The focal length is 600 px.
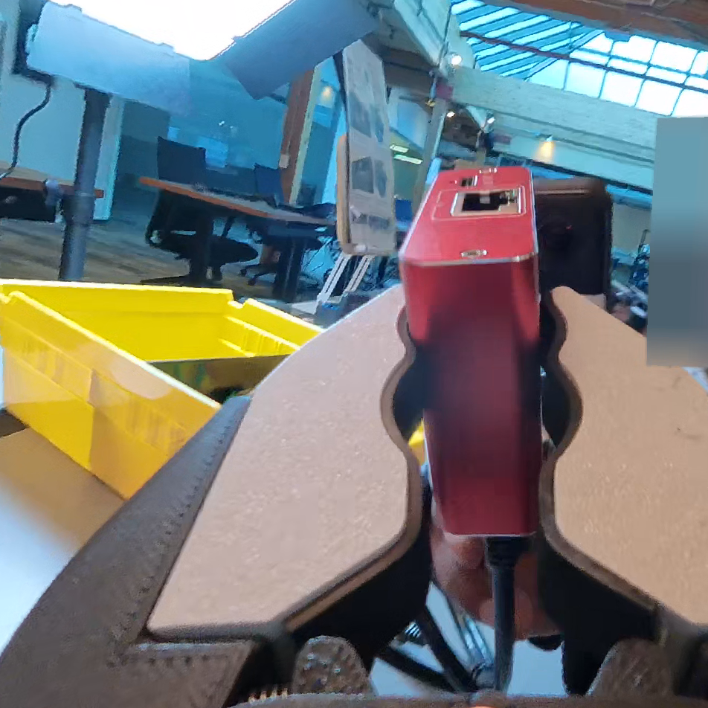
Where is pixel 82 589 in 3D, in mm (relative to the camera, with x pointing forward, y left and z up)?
(75, 28, -26)

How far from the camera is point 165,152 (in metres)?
3.817

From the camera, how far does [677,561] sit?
0.208ft

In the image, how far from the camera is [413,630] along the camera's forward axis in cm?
34.2

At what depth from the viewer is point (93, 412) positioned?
1.500ft

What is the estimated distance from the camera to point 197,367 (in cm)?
50.8

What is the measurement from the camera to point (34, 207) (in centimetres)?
216.5

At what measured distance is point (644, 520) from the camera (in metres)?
0.069

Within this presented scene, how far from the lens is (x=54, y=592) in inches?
2.96

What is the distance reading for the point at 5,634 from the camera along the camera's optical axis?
0.325 m
